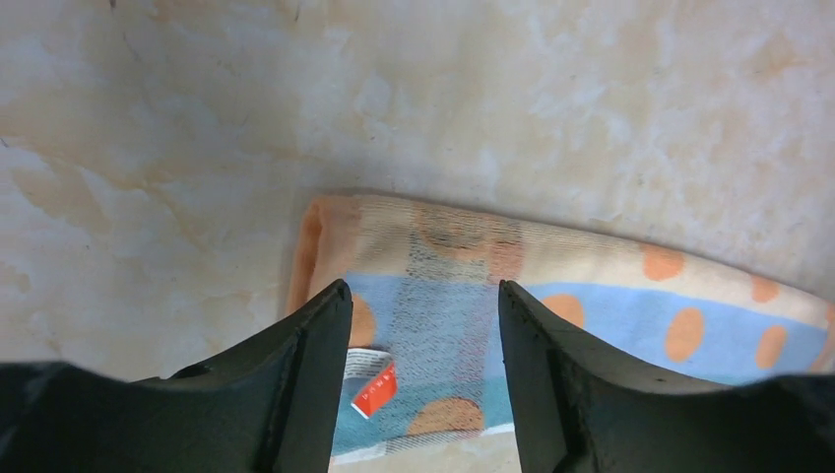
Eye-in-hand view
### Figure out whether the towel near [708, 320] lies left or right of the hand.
right

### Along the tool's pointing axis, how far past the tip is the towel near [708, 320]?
roughly 7.5 cm

